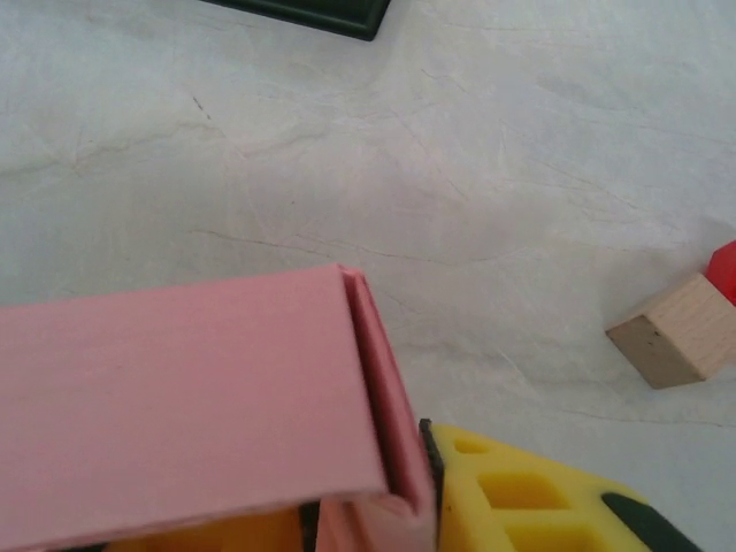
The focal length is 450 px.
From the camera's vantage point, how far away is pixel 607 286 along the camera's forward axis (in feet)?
0.651

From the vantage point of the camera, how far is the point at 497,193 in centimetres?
21.5

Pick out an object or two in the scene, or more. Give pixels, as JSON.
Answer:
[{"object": "chessboard", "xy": [312, 10]}]

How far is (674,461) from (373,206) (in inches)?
6.36

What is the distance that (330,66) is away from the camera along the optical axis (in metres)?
0.242

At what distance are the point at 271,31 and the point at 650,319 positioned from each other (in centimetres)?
23.5

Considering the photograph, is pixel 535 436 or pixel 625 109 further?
pixel 625 109

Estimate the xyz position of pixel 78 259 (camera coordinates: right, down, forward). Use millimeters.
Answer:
(-130, -8, 205)

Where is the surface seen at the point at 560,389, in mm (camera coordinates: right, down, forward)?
(81, 46, 184)

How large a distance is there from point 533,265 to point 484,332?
0.129 feet

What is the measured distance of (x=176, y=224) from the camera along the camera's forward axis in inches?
8.30

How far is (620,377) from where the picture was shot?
0.607 feet

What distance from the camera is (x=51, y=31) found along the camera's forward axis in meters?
0.252

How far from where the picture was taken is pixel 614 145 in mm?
223

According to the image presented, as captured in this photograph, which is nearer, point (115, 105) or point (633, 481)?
point (633, 481)

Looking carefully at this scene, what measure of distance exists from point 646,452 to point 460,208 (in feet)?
0.413

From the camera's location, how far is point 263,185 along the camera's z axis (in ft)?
0.713

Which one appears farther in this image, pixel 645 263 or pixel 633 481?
pixel 645 263
